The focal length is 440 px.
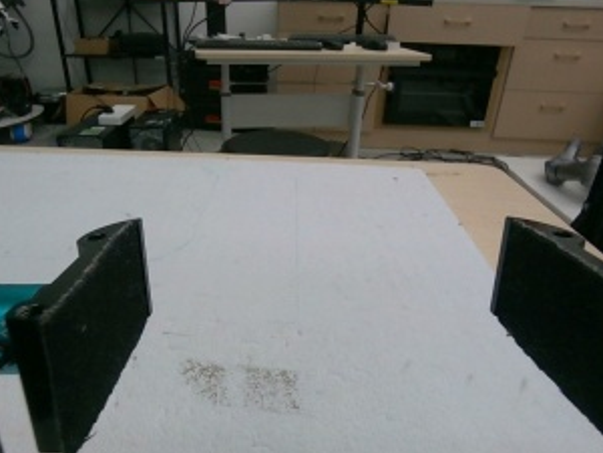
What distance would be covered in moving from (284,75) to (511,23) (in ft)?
4.10

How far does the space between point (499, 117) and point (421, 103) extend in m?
0.47

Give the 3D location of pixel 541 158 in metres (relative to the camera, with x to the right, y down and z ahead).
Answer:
(1.429, -0.409, 2.684)

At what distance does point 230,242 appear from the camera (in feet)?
0.97

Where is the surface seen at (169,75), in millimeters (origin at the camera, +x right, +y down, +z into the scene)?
(-902, -1030, 2926)

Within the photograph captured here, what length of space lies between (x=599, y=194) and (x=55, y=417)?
4.174 ft

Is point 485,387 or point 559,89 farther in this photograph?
point 559,89

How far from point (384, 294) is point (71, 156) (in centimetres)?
35.6

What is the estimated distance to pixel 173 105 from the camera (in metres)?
2.76

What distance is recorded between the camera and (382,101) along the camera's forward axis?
8.695ft

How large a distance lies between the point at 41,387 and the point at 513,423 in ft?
0.58

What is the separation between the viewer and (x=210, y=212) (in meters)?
0.33

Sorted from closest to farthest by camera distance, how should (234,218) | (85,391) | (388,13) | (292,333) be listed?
(85,391) < (292,333) < (234,218) < (388,13)

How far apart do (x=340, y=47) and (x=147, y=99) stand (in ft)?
4.61

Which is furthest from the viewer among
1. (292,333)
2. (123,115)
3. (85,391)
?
(123,115)

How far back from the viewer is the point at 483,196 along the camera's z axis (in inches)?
16.00

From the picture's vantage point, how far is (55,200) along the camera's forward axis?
0.34 meters

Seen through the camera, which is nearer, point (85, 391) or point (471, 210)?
point (85, 391)

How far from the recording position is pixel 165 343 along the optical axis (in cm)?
20.6

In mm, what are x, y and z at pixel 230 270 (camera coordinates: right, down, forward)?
(-44, 27, 264)

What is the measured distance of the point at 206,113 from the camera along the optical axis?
9.651 feet

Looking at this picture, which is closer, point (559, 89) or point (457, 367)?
point (457, 367)

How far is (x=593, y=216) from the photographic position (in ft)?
3.63
